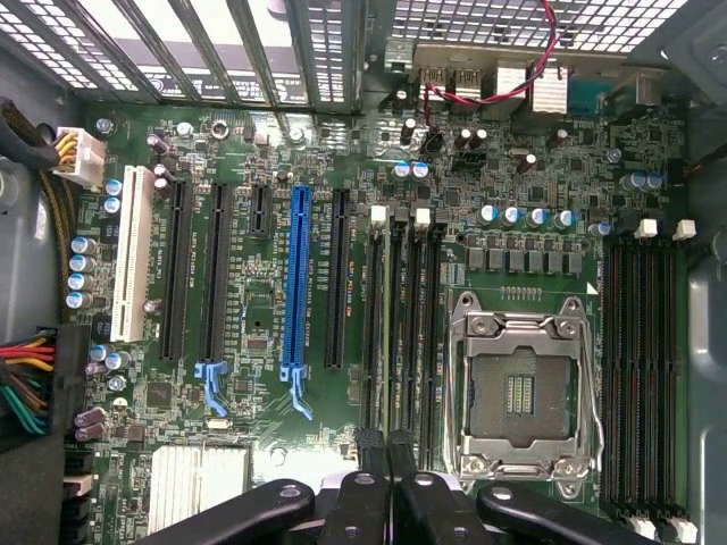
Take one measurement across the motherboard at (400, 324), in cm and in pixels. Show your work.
Physical size ≈ 30.6 cm
Edge pixels: (90, 324), (685, 325)
Apparent size = √((685 − 90)² + (325 − 324)²) = 595 px
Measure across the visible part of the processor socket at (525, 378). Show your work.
Physical size ≈ 8.2 cm
Edge pixels: (521, 478), (528, 314)
Apparent size = √((528 − 521)² + (478 − 314)²) = 164 px
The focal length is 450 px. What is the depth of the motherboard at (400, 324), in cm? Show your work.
Distance = focal length × physical size / apparent size = 450 × 30.6 / 595 = 23.1 cm
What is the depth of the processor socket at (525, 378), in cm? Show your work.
Distance = focal length × physical size / apparent size = 450 × 8.2 / 164 = 22.5 cm
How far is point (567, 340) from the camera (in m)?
0.227
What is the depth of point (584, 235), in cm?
23.5
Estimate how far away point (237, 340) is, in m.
0.226
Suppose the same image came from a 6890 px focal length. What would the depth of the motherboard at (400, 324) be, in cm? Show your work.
Distance = focal length × physical size / apparent size = 6890 × 30.6 / 595 = 354.3 cm
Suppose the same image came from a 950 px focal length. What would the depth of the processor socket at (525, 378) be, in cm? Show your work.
Distance = focal length × physical size / apparent size = 950 × 8.2 / 164 = 47.5 cm
